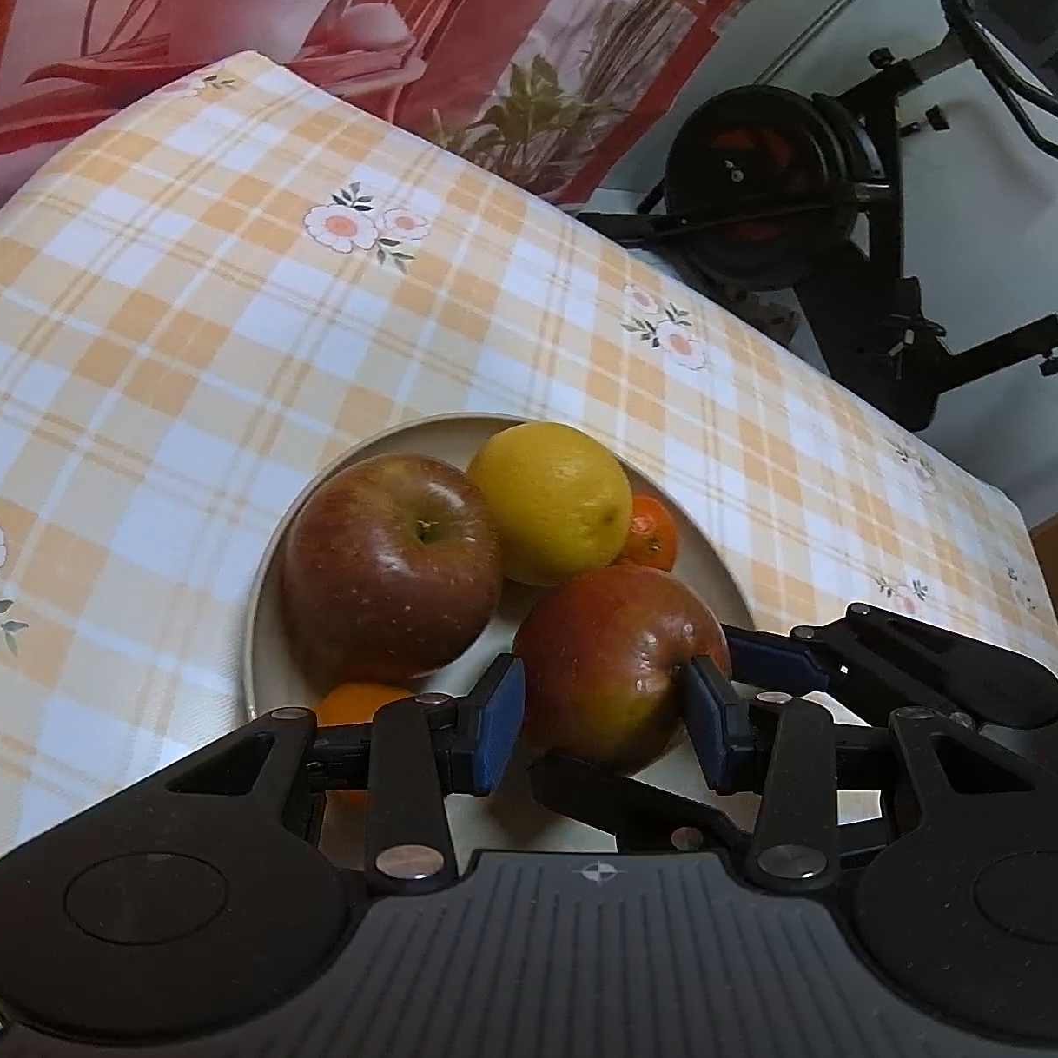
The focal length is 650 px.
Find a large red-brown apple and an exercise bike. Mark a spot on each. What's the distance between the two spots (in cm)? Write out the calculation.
Large red-brown apple: at (602, 648), depth ~ 15.1 cm
Exercise bike: at (770, 177), depth ~ 120.8 cm
Offset in the image plane ~ 83.2 cm
Depth offset = 120.8 - 15.1 = 105.7 cm
Distance = sqrt(offset in the image plane**2 + depth offset**2) = sqrt(83.2**2 + 105.7**2) = 134.5 cm
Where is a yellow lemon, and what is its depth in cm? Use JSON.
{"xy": [558, 495], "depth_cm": 19.9}
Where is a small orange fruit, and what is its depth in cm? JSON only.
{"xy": [650, 542], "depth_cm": 24.3}
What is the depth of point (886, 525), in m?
0.437
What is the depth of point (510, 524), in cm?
19.8
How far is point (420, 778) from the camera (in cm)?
7.8
